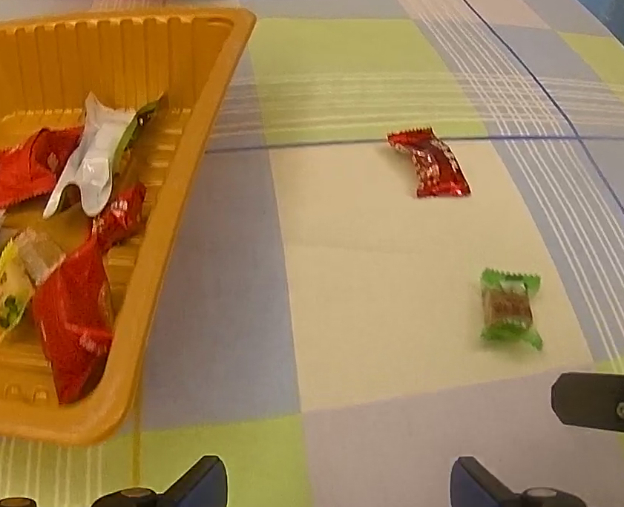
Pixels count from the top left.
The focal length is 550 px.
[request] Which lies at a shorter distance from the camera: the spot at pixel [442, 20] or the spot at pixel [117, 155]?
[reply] the spot at pixel [117, 155]
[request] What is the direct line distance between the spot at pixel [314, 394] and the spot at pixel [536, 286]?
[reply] 12.4 cm
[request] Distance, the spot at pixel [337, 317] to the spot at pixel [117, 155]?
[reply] 15.3 cm
